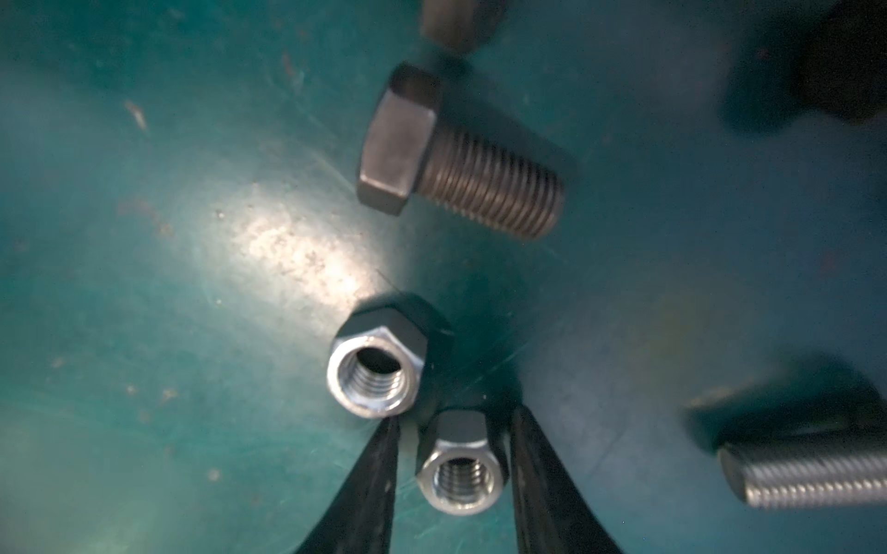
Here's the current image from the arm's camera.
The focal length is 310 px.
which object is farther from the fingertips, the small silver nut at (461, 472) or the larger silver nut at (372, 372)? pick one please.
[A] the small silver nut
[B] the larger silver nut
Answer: [B] the larger silver nut
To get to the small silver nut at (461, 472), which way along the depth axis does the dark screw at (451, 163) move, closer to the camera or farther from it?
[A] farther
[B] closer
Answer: [A] farther
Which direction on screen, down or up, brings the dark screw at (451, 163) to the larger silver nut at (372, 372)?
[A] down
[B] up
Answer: [A] down
